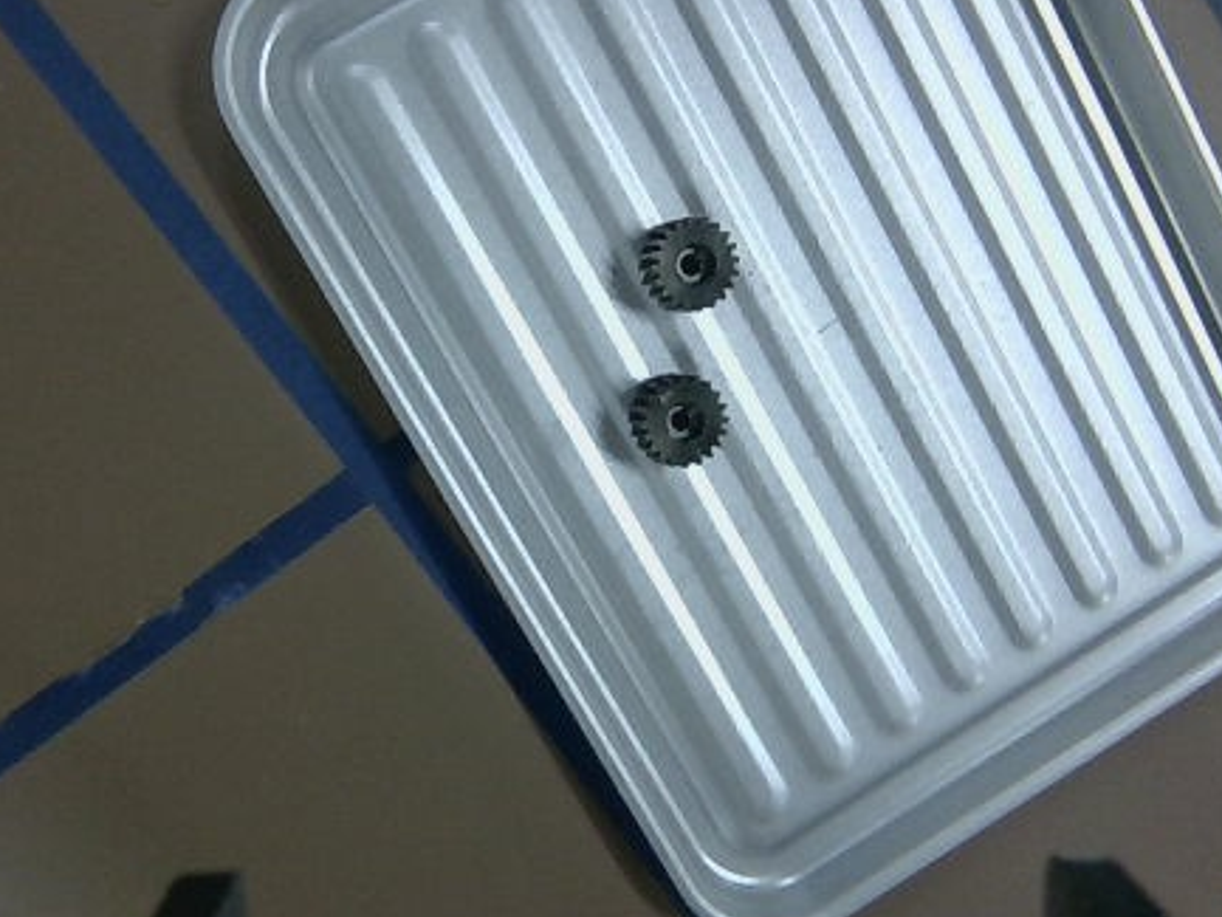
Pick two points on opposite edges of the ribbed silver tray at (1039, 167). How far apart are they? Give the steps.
Actual span: about 20.0 cm
Opposite edges: (450, 501), (1177, 80)
Span in the image = sqrt((1177 - 450)^2 + (501 - 80)^2) = 840 px
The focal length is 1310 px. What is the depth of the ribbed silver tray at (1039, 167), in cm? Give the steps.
Depth = focal length * actual span / span in the image = 1310 * 20.0 / 840 = 31.2 cm
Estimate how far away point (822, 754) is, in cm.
32.4
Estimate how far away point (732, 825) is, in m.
0.323
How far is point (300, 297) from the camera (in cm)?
29.7
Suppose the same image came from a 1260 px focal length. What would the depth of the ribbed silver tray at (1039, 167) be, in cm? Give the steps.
Depth = focal length * actual span / span in the image = 1260 * 20.0 / 840 = 30.0 cm
